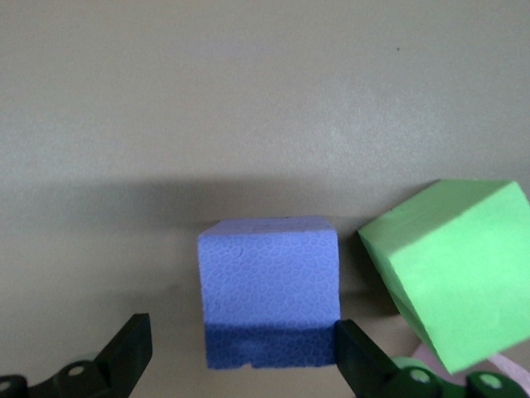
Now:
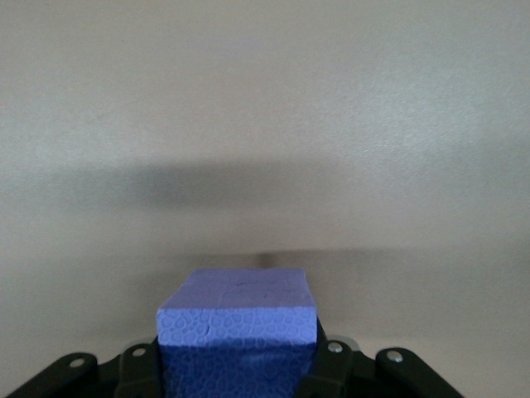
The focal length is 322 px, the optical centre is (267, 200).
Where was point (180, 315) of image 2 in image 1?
moved
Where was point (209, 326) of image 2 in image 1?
moved
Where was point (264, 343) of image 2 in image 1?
moved
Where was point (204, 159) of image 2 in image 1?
out of view
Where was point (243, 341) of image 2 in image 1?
moved
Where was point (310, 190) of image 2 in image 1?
[24, 204]
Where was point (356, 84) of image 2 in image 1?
[61, 97]
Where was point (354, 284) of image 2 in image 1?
[73, 303]
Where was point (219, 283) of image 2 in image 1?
moved
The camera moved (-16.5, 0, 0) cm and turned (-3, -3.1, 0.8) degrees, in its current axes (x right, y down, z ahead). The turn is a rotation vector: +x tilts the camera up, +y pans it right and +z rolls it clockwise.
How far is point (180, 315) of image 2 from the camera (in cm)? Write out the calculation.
In image 1: it moved, so can't triangulate
Depth ≈ 11.9 cm
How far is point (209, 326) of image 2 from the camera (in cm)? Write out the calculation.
In image 1: it moved, so can't triangulate
Depth ≈ 11.9 cm
